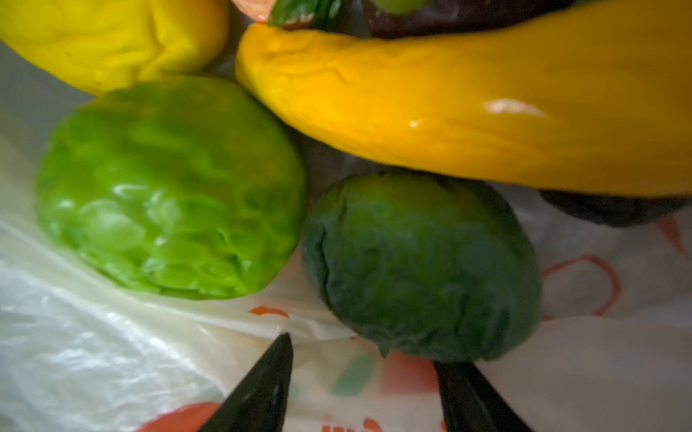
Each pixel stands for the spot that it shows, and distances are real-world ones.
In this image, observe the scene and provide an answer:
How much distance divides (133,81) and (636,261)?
18.9cm

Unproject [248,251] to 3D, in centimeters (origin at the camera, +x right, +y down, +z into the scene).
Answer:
(-3.2, 1.1, 6.9)

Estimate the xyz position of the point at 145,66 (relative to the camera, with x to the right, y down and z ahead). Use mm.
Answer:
(-69, -43, 77)

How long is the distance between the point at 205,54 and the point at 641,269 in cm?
17.3

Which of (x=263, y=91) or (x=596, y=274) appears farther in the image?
(x=596, y=274)

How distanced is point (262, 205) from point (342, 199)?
0.02 metres

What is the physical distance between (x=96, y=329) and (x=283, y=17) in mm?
117

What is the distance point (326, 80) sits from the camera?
58 mm

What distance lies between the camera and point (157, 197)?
2.20 inches

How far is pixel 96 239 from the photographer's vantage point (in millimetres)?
58

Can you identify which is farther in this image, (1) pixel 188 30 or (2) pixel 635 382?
(2) pixel 635 382

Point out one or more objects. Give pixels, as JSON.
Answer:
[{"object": "dark avocado", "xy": [422, 269]}]

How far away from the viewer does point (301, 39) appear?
0.06 m

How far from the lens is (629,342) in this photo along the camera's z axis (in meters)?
0.10

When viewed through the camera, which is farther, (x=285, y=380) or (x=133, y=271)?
(x=285, y=380)

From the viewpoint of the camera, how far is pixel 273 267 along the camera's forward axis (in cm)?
7.9

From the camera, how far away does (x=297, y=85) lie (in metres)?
0.06

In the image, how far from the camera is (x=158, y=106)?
0.06 metres
